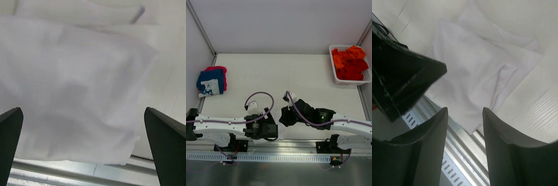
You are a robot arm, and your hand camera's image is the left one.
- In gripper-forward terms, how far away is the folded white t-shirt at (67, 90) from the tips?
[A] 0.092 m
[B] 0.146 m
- A
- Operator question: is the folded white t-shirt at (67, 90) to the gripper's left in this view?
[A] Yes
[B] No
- A
